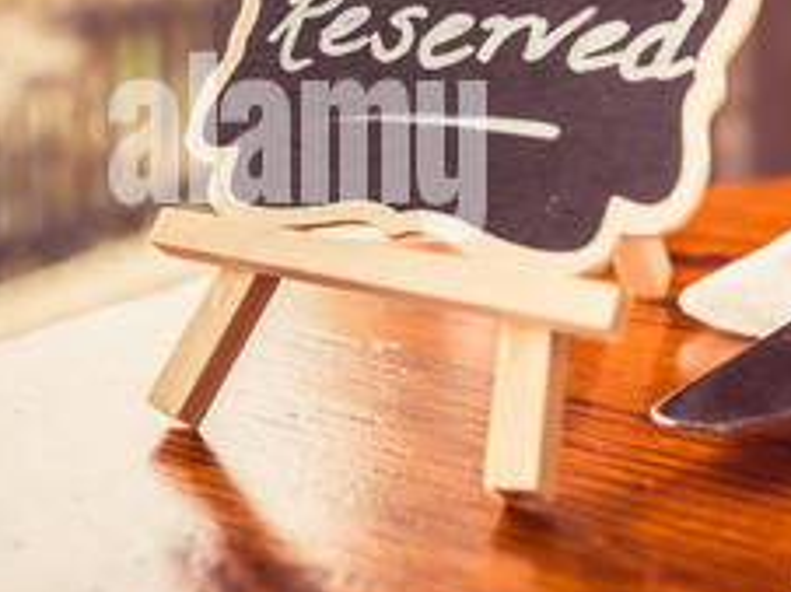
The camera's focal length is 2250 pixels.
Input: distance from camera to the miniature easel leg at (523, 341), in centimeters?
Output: 45.3 centimeters
